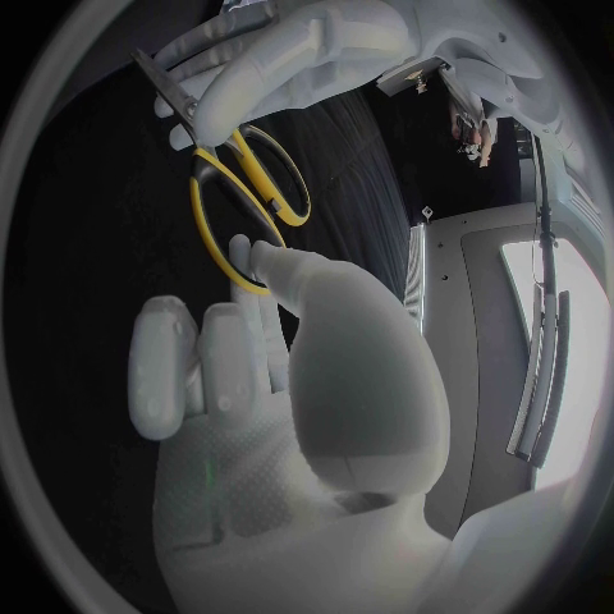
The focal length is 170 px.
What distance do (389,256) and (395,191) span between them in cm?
103.8

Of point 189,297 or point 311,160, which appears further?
point 311,160

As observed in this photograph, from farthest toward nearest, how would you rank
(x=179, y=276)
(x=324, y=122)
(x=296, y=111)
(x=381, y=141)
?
(x=381, y=141)
(x=324, y=122)
(x=296, y=111)
(x=179, y=276)

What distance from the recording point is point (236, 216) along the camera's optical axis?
17.21 inches

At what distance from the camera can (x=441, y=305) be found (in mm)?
1388

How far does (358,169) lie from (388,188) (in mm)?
774

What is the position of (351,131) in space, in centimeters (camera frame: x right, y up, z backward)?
(37.2, 106.5, -102.4)

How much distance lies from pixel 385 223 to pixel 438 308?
858 mm

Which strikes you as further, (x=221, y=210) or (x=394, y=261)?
(x=394, y=261)

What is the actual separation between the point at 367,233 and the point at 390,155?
1.68 meters

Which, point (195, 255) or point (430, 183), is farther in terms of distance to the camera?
point (430, 183)

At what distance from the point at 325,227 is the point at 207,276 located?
1.758ft

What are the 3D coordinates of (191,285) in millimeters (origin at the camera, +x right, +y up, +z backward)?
(-258, 38, -353)

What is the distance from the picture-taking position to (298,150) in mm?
617

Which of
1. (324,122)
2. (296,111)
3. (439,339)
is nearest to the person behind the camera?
(296,111)

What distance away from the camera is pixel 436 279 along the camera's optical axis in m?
1.57

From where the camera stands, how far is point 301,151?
24.72 inches

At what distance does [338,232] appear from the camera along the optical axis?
2.650 ft

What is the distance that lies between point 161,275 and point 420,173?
2.84m

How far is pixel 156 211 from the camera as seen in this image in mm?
280

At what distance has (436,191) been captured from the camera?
1.82m

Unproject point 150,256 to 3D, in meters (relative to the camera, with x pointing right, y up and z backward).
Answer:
(-0.324, 0.085, -0.279)

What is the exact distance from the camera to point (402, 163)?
1.83 m
